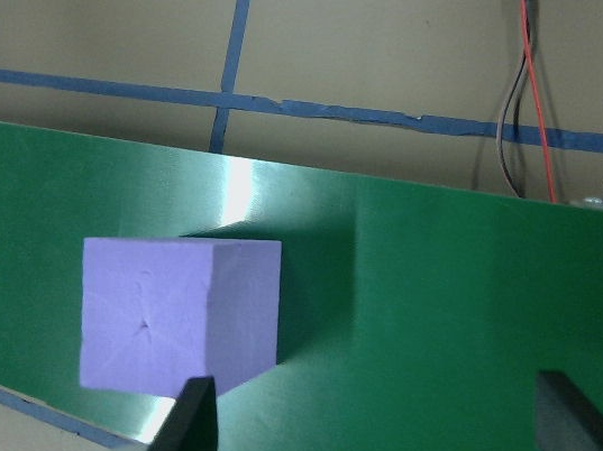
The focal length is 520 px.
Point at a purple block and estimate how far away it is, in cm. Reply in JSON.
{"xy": [180, 315], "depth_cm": 19.8}
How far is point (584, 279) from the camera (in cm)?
20.8
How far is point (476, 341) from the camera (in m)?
0.214
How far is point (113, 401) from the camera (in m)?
0.267
